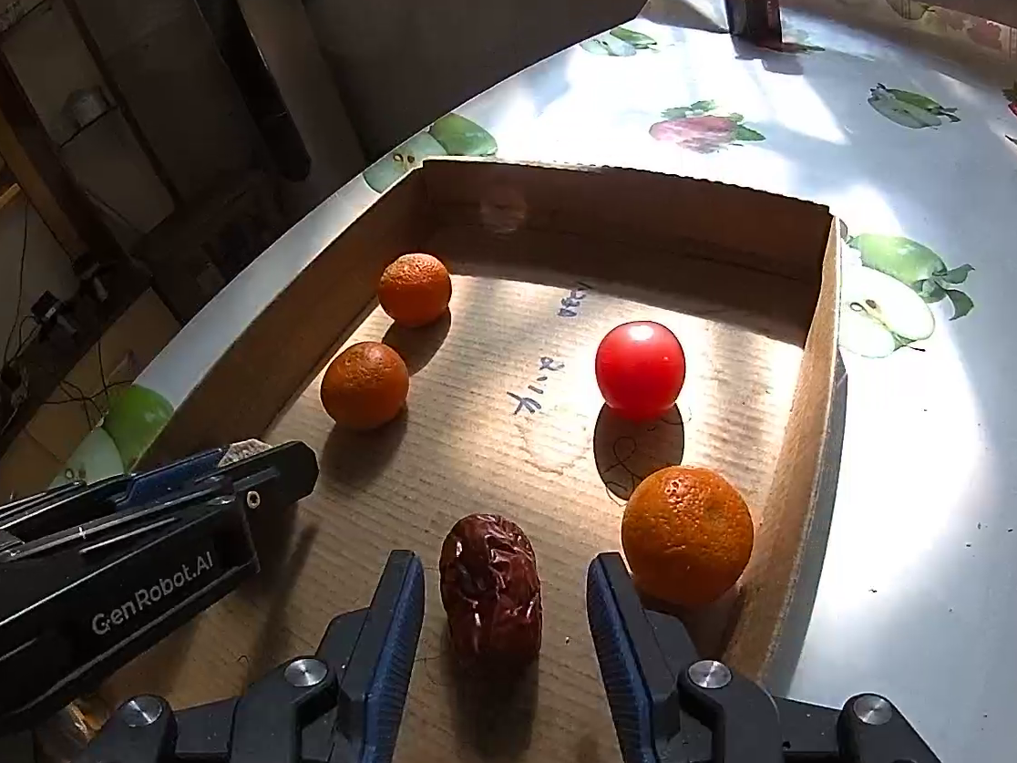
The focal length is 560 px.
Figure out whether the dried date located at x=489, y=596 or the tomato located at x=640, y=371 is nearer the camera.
the dried date

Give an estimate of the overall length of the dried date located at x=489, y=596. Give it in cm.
4.1 centimetres

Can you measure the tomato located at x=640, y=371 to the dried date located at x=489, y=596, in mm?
81 millimetres

